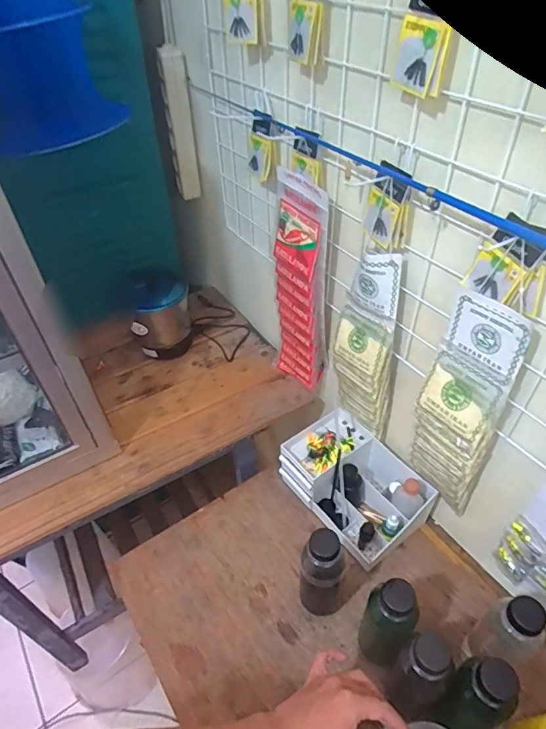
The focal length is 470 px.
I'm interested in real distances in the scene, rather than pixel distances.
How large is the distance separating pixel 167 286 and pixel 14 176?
1.637 ft

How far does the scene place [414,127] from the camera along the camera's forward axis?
0.513 m

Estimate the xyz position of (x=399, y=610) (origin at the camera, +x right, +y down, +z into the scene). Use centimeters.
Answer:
(14.8, 28.7, 55.1)

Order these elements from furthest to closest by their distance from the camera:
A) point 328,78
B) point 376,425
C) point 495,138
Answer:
point 376,425, point 328,78, point 495,138

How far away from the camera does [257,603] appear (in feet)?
2.408

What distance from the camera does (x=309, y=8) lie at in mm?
527

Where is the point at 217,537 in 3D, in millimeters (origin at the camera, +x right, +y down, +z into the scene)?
(-95, 296, 808)

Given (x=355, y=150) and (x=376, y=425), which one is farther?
(x=376, y=425)

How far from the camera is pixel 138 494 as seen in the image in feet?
2.729

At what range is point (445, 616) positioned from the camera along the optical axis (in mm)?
711

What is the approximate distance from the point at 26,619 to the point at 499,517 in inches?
34.03

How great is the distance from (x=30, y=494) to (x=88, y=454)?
0.114 metres

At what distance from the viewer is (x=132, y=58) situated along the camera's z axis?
0.760m

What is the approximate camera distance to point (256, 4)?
1.953 ft

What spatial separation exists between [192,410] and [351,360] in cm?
34.7

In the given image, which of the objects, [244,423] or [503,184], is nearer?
[503,184]

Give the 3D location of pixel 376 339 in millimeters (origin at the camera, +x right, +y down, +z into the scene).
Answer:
(148, -35, 674)

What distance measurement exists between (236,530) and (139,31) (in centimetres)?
83.6

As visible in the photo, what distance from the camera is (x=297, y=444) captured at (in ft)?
2.748

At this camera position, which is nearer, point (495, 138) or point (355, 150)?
point (495, 138)

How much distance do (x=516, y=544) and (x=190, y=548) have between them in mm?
499

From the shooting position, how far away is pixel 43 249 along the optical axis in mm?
923

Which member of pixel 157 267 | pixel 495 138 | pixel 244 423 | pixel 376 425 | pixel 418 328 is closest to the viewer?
pixel 495 138
